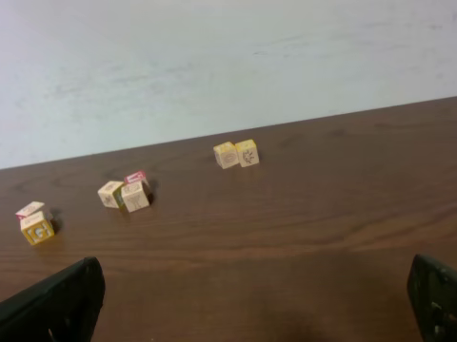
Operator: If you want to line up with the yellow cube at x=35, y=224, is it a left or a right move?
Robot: left
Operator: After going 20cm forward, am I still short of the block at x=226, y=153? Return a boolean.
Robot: True
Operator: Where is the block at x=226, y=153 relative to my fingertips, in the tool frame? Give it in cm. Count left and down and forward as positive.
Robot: 4.0, 10.9, 38.5
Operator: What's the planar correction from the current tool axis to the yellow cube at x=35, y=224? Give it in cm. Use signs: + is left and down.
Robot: 29.1, 16.8
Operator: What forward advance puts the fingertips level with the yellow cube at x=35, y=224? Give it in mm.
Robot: 272
